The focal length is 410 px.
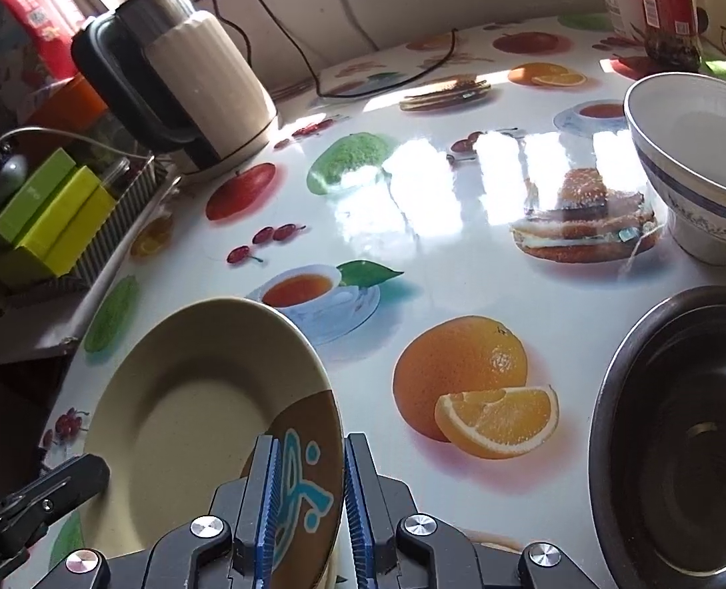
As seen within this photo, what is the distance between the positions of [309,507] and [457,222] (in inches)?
7.52

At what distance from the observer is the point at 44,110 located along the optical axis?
429mm

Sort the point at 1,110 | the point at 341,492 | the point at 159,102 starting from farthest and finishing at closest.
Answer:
the point at 1,110 > the point at 159,102 > the point at 341,492

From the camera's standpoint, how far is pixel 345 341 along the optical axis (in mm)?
221

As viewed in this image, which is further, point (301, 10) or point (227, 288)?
point (301, 10)

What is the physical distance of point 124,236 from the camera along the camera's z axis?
46.9cm

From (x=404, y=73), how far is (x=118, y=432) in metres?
0.46

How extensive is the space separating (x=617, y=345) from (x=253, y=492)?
6.45 inches

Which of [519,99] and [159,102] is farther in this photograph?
[159,102]

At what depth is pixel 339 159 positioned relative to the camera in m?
0.35

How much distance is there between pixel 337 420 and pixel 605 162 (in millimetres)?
244

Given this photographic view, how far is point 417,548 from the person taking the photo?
69 mm

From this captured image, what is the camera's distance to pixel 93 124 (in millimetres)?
478

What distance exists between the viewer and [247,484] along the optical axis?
0.288 ft

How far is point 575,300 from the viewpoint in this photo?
0.601 feet

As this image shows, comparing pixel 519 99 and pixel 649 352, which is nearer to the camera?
pixel 649 352

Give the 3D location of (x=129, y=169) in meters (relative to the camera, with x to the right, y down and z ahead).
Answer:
(-0.334, -0.195, 0.514)

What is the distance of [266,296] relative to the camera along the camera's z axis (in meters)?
0.27

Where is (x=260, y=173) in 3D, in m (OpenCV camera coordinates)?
(-0.100, -0.123, 0.391)

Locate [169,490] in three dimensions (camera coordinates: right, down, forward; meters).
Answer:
(-0.074, 0.075, 0.133)

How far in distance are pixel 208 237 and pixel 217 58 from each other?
20.3cm

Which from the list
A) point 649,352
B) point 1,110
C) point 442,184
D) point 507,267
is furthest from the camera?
point 1,110

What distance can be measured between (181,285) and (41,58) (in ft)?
1.62
